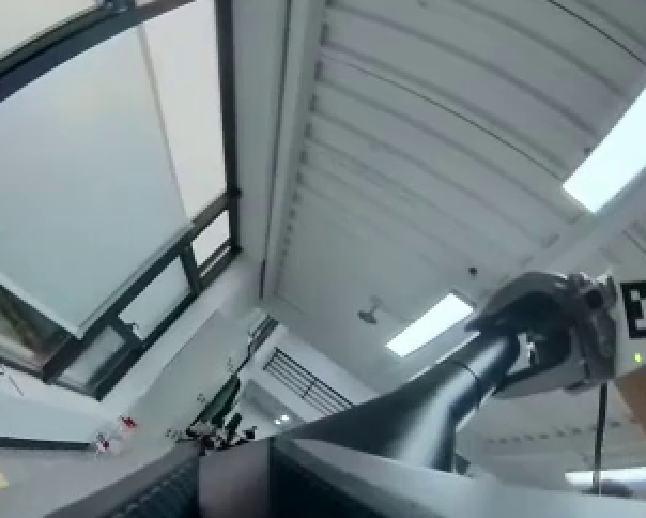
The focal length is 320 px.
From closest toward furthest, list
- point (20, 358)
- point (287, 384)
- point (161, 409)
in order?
point (20, 358), point (161, 409), point (287, 384)

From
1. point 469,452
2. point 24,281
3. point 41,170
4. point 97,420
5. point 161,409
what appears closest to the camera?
point 41,170

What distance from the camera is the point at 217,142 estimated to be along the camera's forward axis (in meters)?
2.246

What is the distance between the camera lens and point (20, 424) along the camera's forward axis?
115.3 cm

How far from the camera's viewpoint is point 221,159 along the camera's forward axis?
2438 mm

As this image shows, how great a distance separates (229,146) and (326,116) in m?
0.761

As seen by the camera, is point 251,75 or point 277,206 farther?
point 277,206

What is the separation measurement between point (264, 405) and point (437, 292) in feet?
13.416

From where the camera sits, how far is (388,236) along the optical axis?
2699mm

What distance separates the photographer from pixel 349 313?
3883 mm

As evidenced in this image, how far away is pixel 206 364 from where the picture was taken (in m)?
2.839

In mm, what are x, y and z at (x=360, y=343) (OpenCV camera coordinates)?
(515, 1098, 4252)

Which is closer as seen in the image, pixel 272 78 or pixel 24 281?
pixel 24 281

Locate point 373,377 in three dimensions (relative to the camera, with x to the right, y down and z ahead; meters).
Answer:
(0.720, 1.574, 4.282)

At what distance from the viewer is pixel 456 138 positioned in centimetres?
185.0

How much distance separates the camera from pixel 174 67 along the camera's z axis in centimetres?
150.0

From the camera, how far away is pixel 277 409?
18.120 ft

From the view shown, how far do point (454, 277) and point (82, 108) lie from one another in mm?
2671

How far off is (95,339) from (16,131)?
162.1 cm

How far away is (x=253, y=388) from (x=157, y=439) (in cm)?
327.8

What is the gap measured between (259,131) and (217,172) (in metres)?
0.547

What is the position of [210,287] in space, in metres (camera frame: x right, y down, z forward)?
(-1.197, 0.308, 3.312)

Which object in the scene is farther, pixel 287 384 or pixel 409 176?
pixel 287 384
